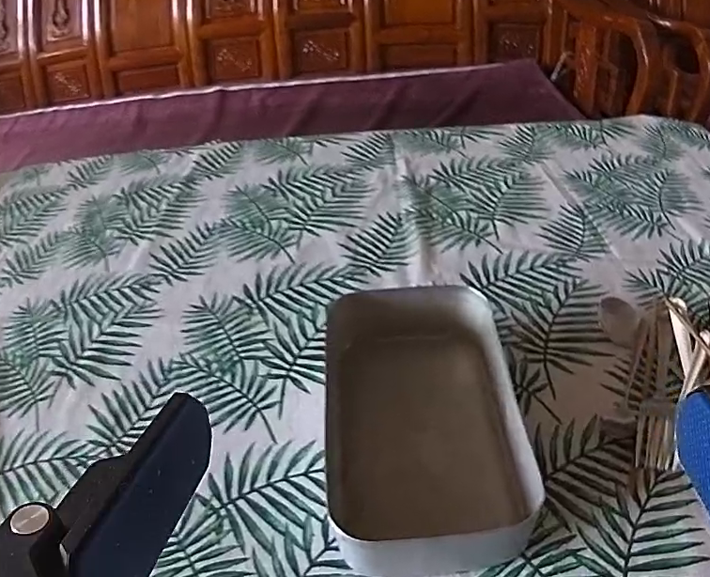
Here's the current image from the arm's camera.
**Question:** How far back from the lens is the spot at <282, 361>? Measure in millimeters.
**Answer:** Roughly 465 mm from the viewpoint.

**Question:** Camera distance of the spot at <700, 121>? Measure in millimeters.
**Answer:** About 862 mm from the camera.

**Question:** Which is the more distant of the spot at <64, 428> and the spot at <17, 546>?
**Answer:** The spot at <64, 428> is more distant.

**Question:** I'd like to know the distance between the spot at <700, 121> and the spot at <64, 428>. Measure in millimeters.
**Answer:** Roughly 1038 mm.

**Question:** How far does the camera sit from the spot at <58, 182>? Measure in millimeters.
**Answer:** It's 747 mm away.

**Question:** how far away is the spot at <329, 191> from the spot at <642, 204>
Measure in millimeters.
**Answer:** Roughly 370 mm in a straight line.

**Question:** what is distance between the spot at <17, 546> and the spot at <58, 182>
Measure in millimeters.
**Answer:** Roughly 797 mm.

